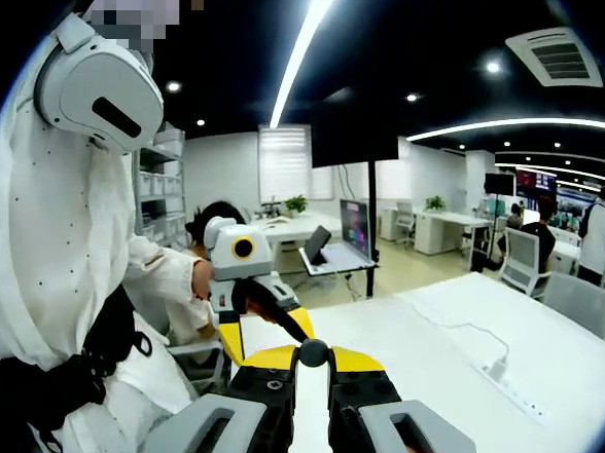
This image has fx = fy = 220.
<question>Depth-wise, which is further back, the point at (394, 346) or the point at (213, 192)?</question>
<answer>point at (213, 192)</answer>
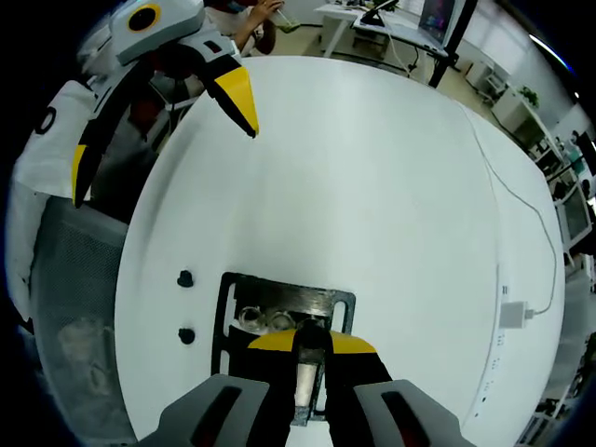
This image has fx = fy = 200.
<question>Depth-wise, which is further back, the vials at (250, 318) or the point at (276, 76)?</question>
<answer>point at (276, 76)</answer>
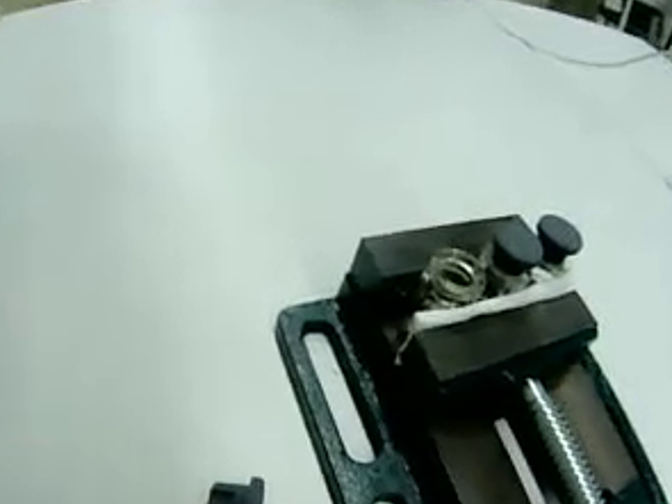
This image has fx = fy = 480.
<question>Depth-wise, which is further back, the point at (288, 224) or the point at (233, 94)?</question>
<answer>point at (233, 94)</answer>
